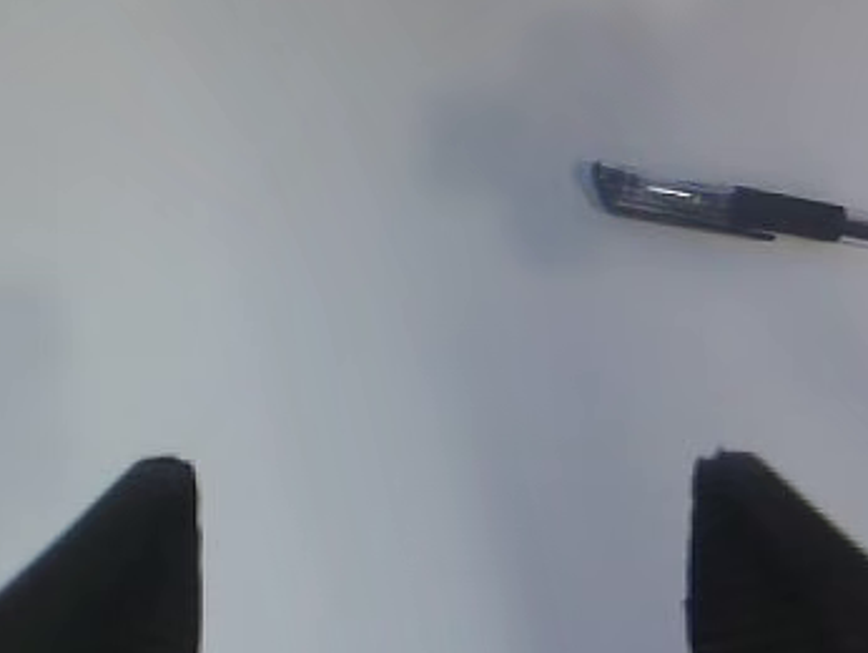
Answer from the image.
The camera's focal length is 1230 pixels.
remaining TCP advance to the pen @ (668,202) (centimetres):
20.9
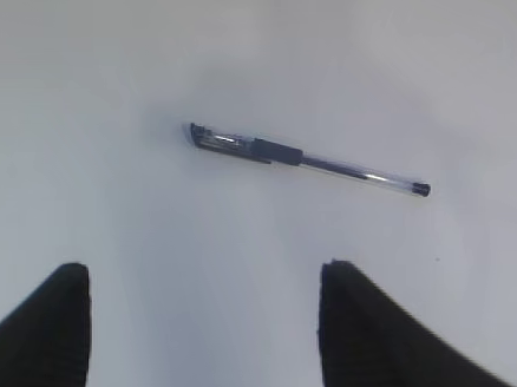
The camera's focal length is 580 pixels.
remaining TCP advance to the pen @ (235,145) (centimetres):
21.3
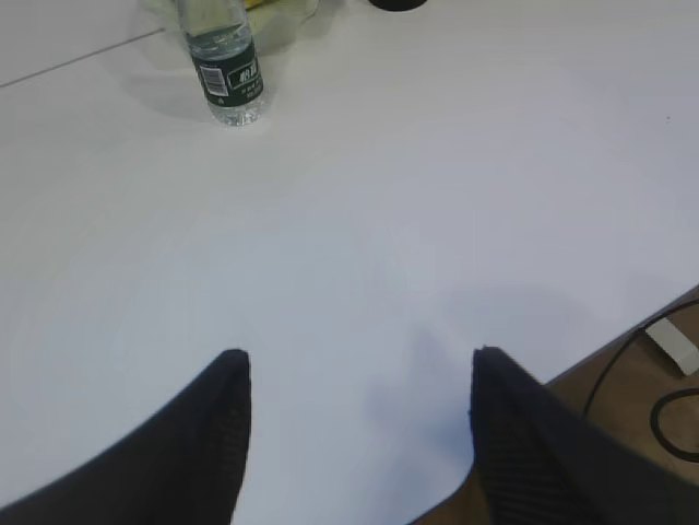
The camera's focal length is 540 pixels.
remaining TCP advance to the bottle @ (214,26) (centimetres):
40.1
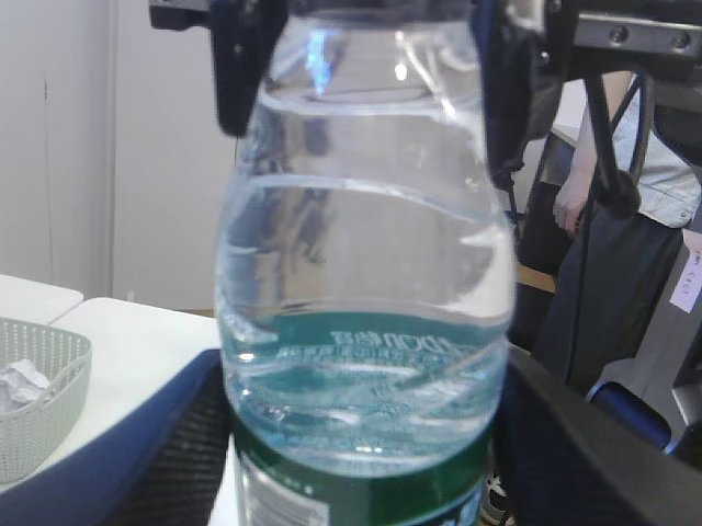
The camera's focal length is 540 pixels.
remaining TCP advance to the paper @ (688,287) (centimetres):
28.0
